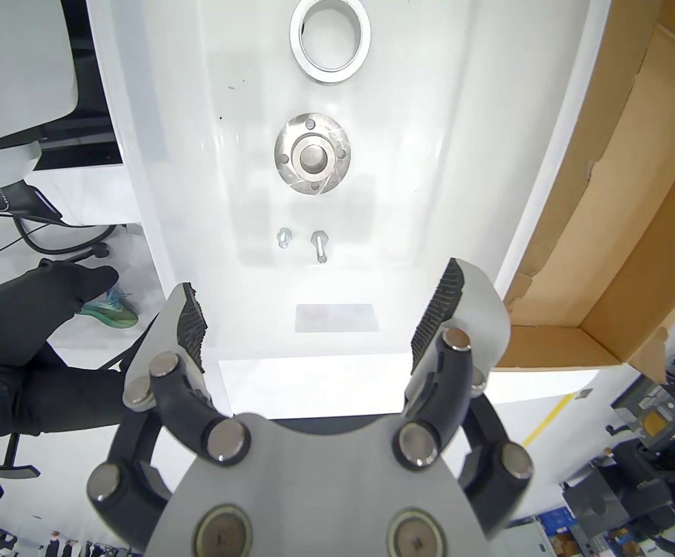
nearer the camera, the spot at pixel <117, 507> or the spot at pixel <536, 527> ... the spot at pixel <117, 507>
range delta the spot at pixel <98, 255> minus the spot at pixel <462, 253> ... 74.1 cm
the spot at pixel <95, 361> observed depth ... 132.3 cm
front-most of the spot at pixel <259, 425>, the spot at pixel <557, 407> ... the spot at pixel <259, 425>
true distance the spot at pixel <117, 507> to the spot at pixel <536, 527> ... 646.8 cm
